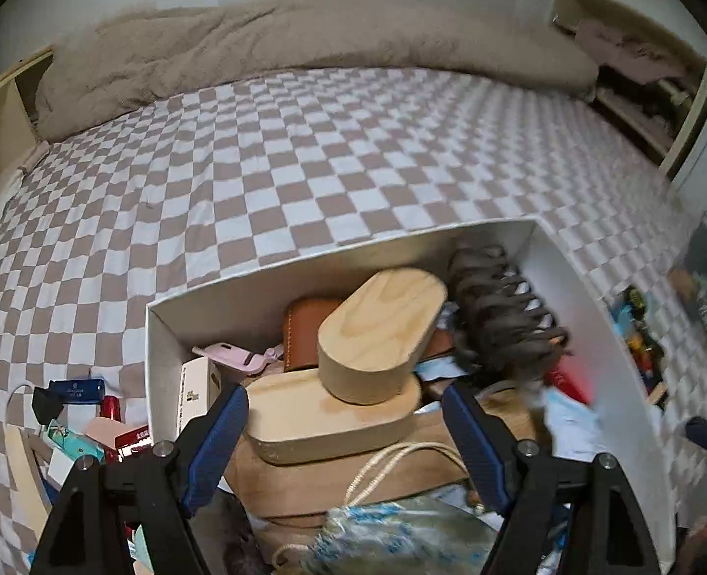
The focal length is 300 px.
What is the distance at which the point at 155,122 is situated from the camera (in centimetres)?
46.3

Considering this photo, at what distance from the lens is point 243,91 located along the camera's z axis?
0.533 m

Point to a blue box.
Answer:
(75, 393)

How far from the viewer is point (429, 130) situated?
46.9cm

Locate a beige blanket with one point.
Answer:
(297,43)

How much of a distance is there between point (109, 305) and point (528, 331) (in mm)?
366

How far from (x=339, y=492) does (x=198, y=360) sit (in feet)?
0.355

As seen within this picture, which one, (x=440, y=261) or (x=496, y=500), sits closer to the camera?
(x=496, y=500)

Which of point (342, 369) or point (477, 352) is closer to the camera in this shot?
point (342, 369)

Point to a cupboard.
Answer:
[642, 97]

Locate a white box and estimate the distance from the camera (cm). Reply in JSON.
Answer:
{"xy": [336, 260], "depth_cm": 16.2}

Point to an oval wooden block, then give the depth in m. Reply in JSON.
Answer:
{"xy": [381, 334], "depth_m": 0.135}

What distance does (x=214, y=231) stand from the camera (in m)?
0.311

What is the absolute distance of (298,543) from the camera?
10.9cm

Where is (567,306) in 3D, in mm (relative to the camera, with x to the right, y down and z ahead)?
(155, 11, 180)

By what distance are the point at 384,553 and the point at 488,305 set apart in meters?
0.130

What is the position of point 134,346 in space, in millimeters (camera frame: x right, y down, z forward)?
(-207, 52, 228)

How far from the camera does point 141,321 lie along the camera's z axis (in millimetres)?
244

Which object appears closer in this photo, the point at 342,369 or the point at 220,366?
the point at 342,369

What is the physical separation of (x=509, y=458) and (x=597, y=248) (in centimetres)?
45.5

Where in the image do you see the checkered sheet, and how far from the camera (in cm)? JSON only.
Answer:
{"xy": [297, 157], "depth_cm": 39.0}

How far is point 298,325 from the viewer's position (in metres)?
0.163

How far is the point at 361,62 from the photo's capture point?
0.638 metres
